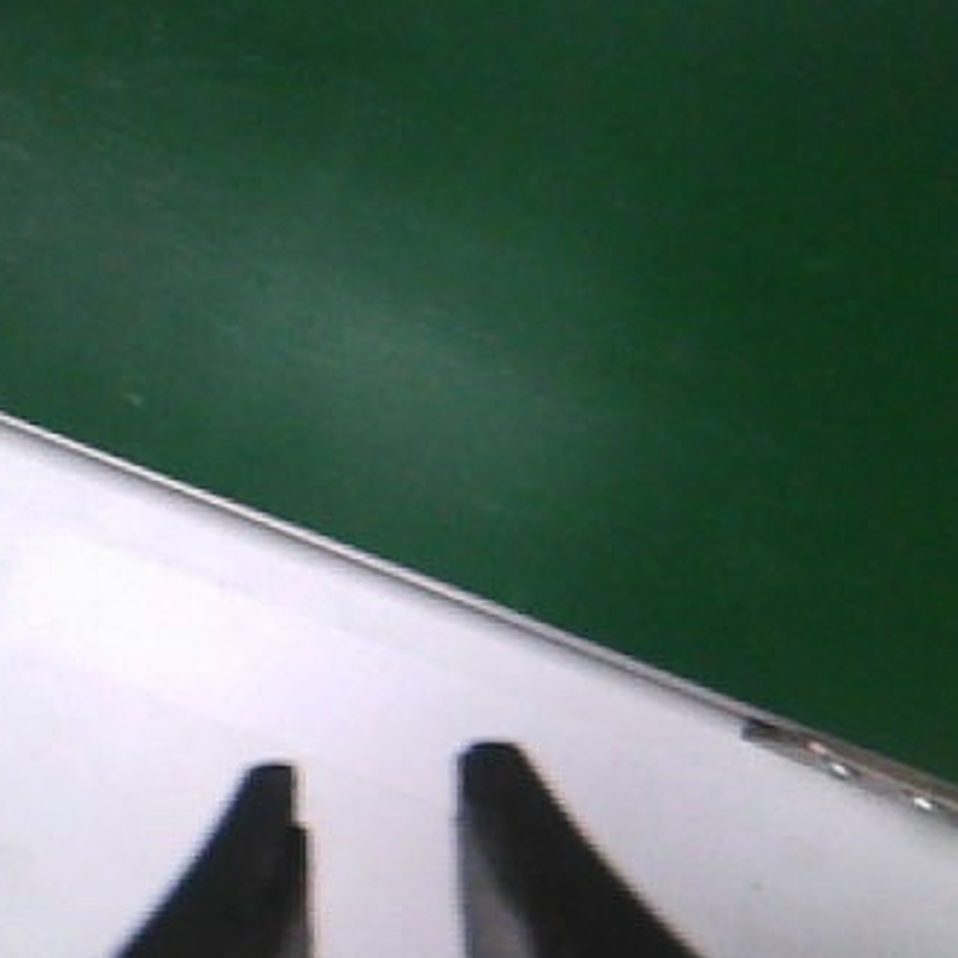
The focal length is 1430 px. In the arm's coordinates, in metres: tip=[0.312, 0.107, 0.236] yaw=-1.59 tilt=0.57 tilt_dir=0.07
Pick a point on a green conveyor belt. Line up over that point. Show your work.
Green conveyor belt: pixel (781, 298)
Going straight down, the gripper lands at: (447, 817)
Offset right in the image ~ 0.065 m
Offset up in the image ~ 0.093 m
Image right, in the arm's axes = (cos(yaw), sin(yaw)) = (cos(-1.59), sin(-1.59)) = (-0.019, -1.000)
Image up, in the arm's axes = (-sin(yaw), cos(yaw)) = (1.000, -0.019)
Move = offset right * image right + offset up * image up = 0.065 * (-0.019, -1.000) + 0.093 * (1.000, -0.019) = (0.092, -0.067) m
Goal = tip + move = (0.312, 0.107) + (0.092, -0.067) = (0.404, 0.040) m
Distance to move = sqrt(0.092**2 + (-0.067)**2) = 0.114 m
Lined up already (within 0.02 m)? 0.114 >= 0.02, so no
